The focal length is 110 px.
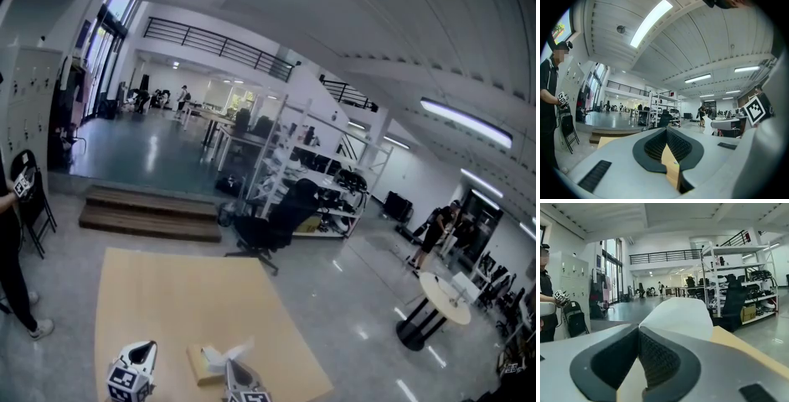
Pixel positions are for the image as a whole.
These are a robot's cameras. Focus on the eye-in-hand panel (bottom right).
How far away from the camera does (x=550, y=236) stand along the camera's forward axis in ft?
3.660

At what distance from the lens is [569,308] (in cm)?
150.0

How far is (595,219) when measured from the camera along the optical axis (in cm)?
166.3

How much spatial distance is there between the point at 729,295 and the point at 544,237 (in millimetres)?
3796

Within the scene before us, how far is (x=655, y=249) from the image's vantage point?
175.65 inches

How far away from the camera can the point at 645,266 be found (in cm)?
461.8

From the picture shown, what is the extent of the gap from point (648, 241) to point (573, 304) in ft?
13.437

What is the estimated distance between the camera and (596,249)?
2.849m

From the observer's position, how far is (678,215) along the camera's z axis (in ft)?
7.007

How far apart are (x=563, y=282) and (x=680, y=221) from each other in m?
2.996

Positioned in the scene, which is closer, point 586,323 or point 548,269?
point 548,269

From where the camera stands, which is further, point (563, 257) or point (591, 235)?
point (591, 235)

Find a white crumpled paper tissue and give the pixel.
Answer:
(681,313)

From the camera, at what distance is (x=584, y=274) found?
188.0cm

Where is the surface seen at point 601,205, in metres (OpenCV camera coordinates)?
(-1.177, -1.842, 1.305)

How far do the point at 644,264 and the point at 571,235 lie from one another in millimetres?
3258

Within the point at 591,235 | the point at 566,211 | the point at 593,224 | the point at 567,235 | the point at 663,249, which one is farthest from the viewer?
the point at 663,249

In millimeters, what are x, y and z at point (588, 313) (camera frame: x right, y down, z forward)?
(-1690, 338, 2135)
